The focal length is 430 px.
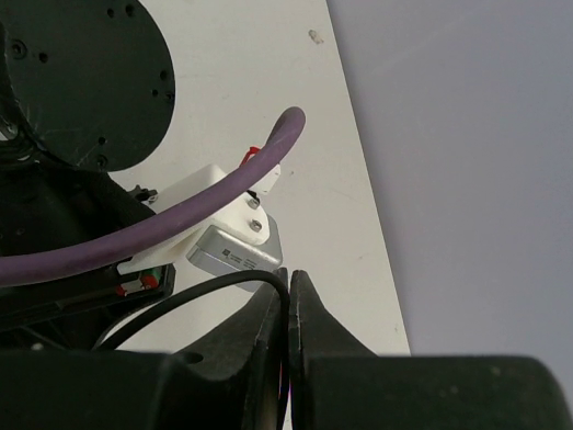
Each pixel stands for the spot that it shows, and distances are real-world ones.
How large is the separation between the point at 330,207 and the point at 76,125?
0.55 m

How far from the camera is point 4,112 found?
0.414 feet

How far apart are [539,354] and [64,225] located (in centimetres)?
58.9

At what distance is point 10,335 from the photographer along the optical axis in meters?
0.22

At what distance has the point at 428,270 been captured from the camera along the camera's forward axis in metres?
0.67

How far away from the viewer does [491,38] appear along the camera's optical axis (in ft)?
1.88

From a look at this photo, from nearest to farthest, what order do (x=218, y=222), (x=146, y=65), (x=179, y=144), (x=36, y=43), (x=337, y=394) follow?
(x=337, y=394)
(x=36, y=43)
(x=146, y=65)
(x=218, y=222)
(x=179, y=144)

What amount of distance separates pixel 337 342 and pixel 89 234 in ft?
0.54

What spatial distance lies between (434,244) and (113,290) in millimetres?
551

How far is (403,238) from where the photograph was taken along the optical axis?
0.70 meters

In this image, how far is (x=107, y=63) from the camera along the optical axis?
5.31 inches

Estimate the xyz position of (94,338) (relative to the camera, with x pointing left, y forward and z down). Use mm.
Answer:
(108, 243, 70)

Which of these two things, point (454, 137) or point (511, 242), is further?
point (454, 137)

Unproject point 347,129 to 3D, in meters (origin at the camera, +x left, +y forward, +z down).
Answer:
(-0.105, 0.735, -0.144)

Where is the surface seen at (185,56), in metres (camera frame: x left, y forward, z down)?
(0.131, 0.574, -0.206)

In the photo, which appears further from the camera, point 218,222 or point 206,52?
point 206,52

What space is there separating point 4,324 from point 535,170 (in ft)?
1.88

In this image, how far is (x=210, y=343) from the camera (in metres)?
0.08

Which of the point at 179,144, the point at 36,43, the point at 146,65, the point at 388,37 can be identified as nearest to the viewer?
the point at 36,43

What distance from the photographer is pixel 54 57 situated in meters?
0.12

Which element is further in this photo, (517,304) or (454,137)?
(454,137)

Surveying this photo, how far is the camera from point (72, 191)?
199mm

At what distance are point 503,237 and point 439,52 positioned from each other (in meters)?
0.29
